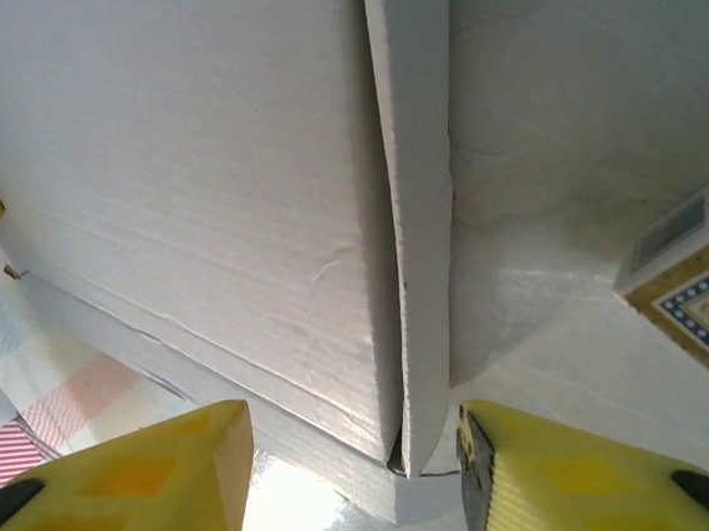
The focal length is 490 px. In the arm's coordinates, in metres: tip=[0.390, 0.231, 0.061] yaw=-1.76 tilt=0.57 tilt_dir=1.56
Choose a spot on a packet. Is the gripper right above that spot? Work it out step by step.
Packet: pixel (699, 279)
Where the gripper would land: (398, 363)
Offset right in the image ≈ 0.045 m
Offset up in the image ≈ 0.034 m
Image right, in the arm's axes = (cos(yaw), sin(yaw)) = (cos(-1.76), sin(-1.76)) = (-0.188, -0.982)
Image up, in the arm's axes = (-sin(yaw), cos(yaw)) = (0.982, -0.188)
Move = offset right × image right + offset up × image up = 0.045 × (-0.188, -0.982) + 0.034 × (0.982, -0.188) = (0.025, -0.051) m
Goal = tip + move = (0.390, 0.231) + (0.025, -0.051) = (0.415, 0.180) m
Length of the move = √(0.025² + (-0.051)²) = 0.057 m
Lined up (within 0.02 m)? 0.057 ≥ 0.02, so no
